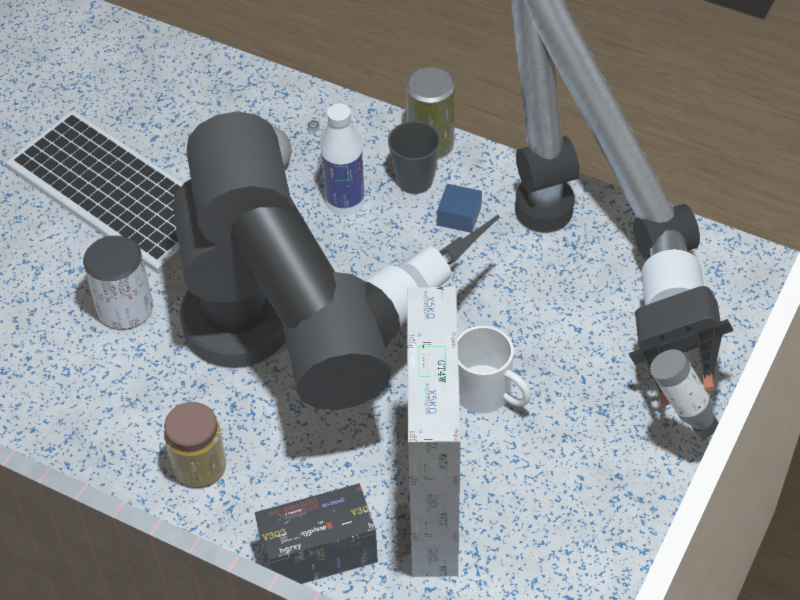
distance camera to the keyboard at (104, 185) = 2.26 m
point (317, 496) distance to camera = 1.89 m
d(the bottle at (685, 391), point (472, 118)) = 1.46 m
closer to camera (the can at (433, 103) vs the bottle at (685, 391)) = the bottle
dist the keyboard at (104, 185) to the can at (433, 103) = 0.47 m
